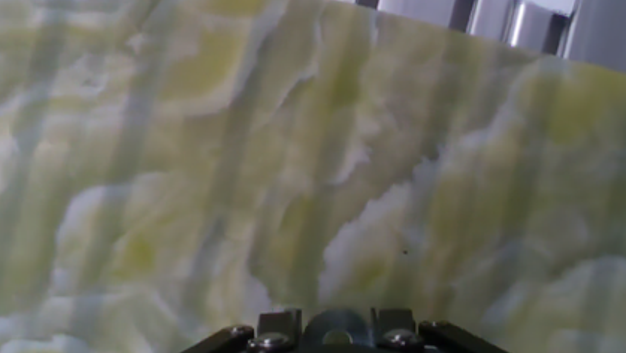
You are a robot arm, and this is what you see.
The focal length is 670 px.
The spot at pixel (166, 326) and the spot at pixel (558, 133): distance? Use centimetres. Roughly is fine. 18 centimetres
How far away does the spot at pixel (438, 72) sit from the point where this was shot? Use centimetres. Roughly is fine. 27 centimetres
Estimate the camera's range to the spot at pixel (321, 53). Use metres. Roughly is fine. 0.27 metres
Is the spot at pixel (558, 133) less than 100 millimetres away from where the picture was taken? No
